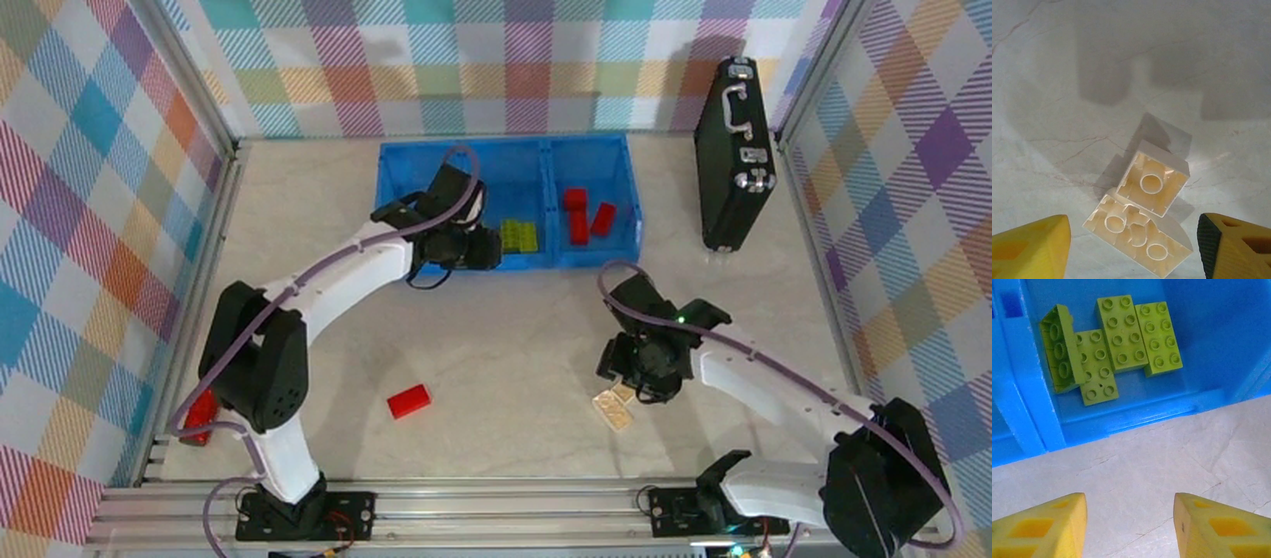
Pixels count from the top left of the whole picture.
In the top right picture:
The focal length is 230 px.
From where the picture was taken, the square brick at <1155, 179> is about 0.13 m away.
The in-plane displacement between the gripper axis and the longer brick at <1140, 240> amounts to 0.00 m to the right and 0.05 m down.
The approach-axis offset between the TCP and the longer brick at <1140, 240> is 0.03 m.
